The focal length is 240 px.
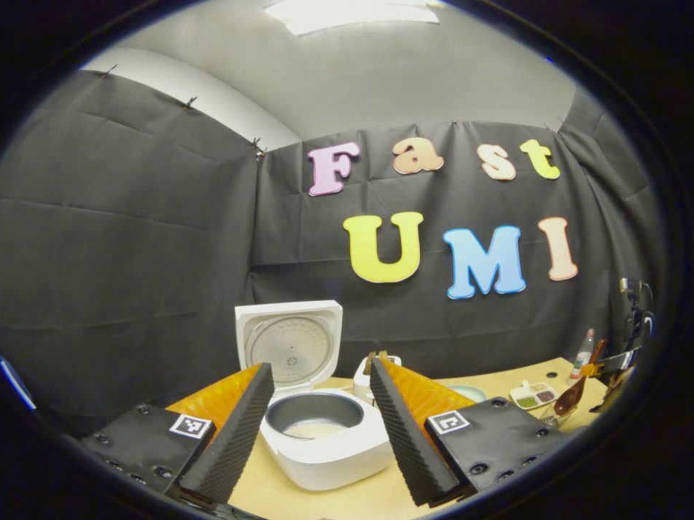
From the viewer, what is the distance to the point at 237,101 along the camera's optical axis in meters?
1.81

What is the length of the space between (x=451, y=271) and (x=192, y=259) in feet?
3.64

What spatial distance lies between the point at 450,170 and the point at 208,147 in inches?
49.02

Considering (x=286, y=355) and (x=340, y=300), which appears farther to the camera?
(x=340, y=300)

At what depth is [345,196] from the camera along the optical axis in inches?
44.01

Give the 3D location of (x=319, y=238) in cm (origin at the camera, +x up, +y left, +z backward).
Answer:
(11.8, 13.1, -111.3)

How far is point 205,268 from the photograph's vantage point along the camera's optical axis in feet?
2.95

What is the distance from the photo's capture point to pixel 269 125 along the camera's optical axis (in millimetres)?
2355

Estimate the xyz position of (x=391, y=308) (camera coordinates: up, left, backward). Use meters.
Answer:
(-0.231, -0.194, -0.958)

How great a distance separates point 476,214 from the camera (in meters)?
0.89

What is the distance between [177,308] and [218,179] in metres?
0.77

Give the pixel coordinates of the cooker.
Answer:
[322,440]

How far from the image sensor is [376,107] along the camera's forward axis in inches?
87.55

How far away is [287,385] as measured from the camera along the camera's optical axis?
50.8 cm

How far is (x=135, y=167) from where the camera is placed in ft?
1.77

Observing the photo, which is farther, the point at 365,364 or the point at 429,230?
the point at 429,230

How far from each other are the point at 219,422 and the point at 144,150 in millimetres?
1100

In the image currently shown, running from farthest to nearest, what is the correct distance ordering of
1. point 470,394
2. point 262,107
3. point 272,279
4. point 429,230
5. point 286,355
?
point 262,107
point 272,279
point 429,230
point 470,394
point 286,355
